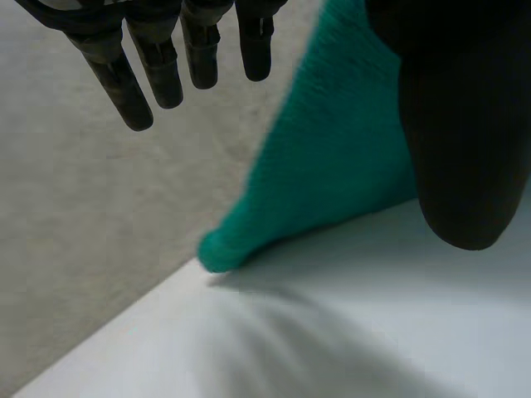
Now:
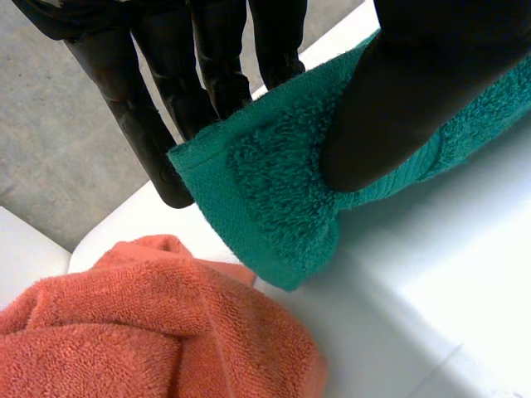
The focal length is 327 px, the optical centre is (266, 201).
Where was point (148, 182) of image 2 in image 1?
[65, 356]
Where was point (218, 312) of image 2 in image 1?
out of view
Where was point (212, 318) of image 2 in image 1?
out of view
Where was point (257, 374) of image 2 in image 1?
out of view
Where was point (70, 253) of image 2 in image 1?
out of view
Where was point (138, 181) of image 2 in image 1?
[53, 355]
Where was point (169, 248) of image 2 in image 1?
out of view
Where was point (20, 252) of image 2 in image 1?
out of view
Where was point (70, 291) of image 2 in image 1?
out of view
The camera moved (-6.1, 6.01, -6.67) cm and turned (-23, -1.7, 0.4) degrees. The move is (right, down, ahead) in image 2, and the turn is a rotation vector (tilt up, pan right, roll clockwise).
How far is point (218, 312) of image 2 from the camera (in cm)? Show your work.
Same point in image 1: out of view, so can't triangulate
Estimated depth ~ 18.7 cm
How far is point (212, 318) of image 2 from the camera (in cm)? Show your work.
Same point in image 1: out of view, so can't triangulate
Estimated depth ~ 18.8 cm
